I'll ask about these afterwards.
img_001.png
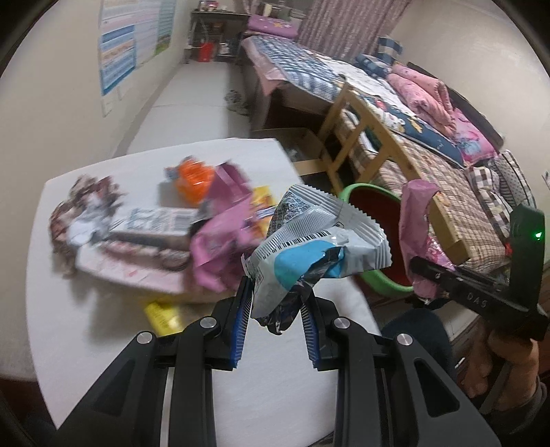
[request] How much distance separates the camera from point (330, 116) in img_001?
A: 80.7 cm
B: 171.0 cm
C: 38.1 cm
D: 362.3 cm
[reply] A
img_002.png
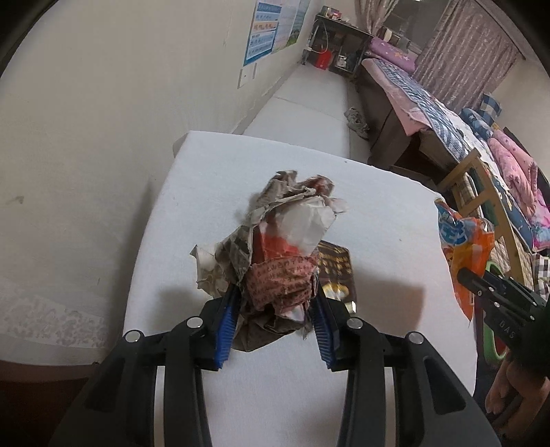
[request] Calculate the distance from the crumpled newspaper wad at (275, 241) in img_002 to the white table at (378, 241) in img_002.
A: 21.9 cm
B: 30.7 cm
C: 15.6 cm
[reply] A
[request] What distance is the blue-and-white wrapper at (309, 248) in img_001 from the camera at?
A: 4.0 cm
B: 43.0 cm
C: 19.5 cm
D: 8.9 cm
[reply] D
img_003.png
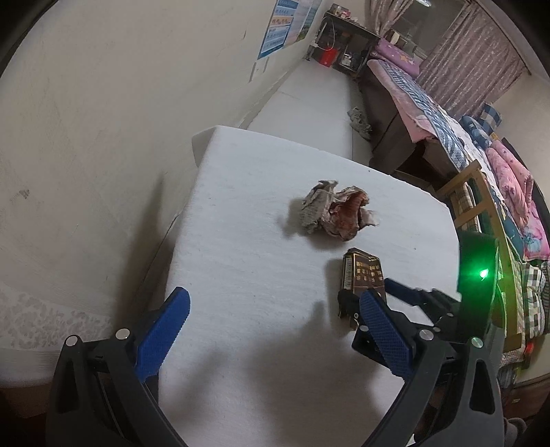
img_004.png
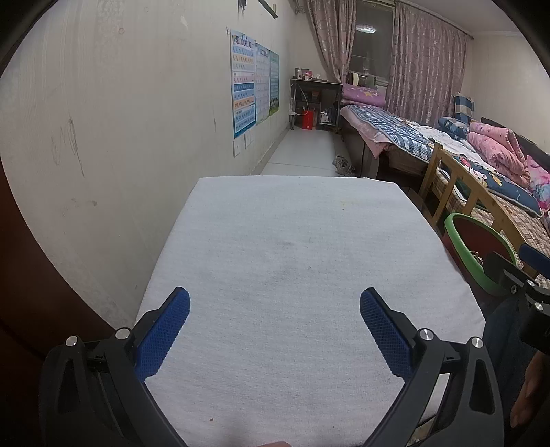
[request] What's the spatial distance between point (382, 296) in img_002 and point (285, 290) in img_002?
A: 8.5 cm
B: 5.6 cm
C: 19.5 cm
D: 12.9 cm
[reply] C
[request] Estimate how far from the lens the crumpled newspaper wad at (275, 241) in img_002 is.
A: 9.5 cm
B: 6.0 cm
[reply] A
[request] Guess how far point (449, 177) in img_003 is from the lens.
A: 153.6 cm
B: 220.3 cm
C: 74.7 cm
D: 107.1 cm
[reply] C
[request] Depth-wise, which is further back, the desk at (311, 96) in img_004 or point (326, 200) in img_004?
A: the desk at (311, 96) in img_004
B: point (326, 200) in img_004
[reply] A
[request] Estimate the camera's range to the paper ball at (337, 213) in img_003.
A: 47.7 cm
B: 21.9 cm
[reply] B
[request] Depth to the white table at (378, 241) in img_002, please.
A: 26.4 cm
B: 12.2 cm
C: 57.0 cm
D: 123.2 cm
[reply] A
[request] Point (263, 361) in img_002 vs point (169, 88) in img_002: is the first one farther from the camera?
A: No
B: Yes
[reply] A
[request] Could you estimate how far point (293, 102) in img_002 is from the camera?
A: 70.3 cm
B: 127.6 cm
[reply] B
